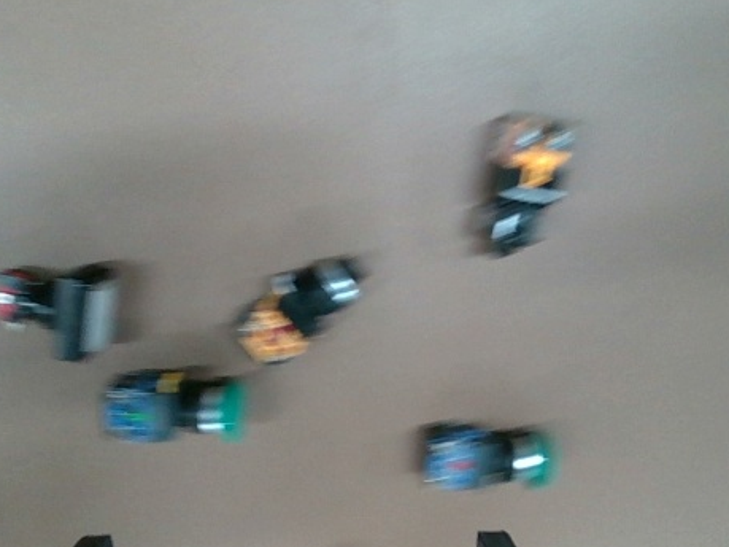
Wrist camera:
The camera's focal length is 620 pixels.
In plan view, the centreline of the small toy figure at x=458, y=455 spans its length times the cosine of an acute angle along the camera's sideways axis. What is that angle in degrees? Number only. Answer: 1
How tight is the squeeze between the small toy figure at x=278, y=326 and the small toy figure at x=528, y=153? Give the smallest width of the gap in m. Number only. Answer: 0.074
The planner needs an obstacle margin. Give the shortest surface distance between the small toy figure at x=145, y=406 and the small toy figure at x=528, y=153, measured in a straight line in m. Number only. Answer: 0.166
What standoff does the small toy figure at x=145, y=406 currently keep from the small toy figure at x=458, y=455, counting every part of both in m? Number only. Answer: 0.114
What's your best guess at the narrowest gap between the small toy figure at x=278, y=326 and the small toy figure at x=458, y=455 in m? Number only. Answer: 0.101
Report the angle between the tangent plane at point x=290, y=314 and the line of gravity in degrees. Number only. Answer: 89
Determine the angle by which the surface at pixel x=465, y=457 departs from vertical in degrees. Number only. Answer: 78
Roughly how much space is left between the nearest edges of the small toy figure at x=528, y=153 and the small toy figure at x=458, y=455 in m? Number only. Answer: 0.115
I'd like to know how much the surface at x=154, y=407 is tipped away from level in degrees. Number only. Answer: 6
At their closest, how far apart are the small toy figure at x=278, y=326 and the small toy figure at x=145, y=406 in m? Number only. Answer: 0.021
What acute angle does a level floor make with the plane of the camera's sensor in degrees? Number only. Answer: 17
